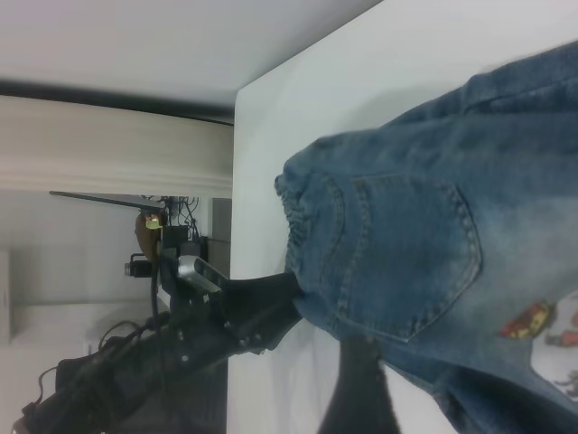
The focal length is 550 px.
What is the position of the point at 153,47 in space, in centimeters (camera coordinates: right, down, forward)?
(-16.0, -21.4, 68.0)

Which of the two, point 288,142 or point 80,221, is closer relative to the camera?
point 288,142

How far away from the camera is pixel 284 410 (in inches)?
27.03

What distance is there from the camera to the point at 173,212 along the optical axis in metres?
2.285

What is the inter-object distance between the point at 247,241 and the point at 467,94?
547 mm

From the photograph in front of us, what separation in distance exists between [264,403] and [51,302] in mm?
2607

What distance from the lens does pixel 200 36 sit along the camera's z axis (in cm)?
63.3

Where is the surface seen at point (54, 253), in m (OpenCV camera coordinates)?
(-1.227, 0.170, 2.965)

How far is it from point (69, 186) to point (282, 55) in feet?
1.345

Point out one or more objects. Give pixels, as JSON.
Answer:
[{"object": "pants", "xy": [424, 244]}]

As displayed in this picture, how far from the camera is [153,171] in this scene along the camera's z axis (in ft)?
2.991

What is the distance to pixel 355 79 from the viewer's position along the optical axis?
1.703 feet

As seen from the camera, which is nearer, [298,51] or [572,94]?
[572,94]

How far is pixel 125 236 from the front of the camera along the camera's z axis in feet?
10.038

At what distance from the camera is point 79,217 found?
9.659 feet

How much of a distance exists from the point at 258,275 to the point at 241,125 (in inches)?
9.82

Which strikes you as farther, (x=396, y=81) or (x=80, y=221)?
(x=80, y=221)

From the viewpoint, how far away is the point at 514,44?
331 mm
